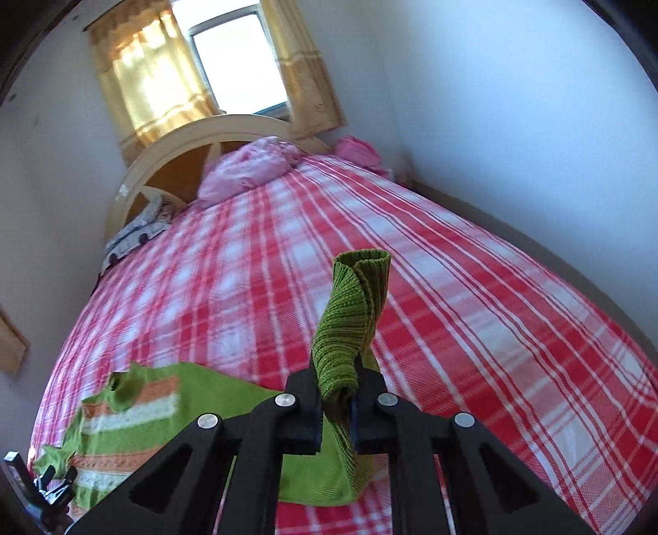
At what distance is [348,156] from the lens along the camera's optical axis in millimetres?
1346

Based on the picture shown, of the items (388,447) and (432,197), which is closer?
(388,447)

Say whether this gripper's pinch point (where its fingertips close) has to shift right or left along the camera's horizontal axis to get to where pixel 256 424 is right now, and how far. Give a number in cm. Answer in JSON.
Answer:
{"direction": "left", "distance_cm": 2.2}

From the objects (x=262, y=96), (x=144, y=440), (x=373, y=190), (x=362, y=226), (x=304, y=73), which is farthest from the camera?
(x=262, y=96)

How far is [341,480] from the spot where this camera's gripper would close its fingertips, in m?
0.137

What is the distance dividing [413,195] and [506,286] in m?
0.402

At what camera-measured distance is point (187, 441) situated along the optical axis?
5.1 centimetres

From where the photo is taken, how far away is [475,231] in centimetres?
43.0

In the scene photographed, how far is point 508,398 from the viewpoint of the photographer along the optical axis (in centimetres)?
18.1

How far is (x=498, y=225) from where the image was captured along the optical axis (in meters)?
1.144

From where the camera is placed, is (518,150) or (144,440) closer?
(144,440)

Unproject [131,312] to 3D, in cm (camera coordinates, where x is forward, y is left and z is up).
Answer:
(56.3, 58.1, -8.8)

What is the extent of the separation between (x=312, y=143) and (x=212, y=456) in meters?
1.724

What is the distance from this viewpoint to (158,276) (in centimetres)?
68.5

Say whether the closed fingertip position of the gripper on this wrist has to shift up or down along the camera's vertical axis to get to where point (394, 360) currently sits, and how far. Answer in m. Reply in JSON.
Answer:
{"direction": "down", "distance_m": 0.049}

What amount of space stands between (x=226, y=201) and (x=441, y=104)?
130.0cm

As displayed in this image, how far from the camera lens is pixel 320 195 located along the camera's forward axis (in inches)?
28.79

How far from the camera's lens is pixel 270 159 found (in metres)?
1.104

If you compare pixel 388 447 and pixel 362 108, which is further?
pixel 362 108

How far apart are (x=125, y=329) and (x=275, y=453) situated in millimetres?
707

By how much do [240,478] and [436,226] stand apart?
50.5cm

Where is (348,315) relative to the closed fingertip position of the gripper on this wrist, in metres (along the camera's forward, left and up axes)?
(-0.025, -0.006, 0.023)

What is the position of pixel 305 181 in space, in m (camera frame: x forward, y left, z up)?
(0.918, 0.097, 0.392)

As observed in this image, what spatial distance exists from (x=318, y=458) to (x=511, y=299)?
30.0cm

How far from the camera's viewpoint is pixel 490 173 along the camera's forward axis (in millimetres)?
1029

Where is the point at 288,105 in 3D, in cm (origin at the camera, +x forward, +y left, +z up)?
(128.9, 26.8, 112.0)

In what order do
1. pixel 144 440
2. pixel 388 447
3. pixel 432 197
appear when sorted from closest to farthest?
pixel 388 447 < pixel 144 440 < pixel 432 197
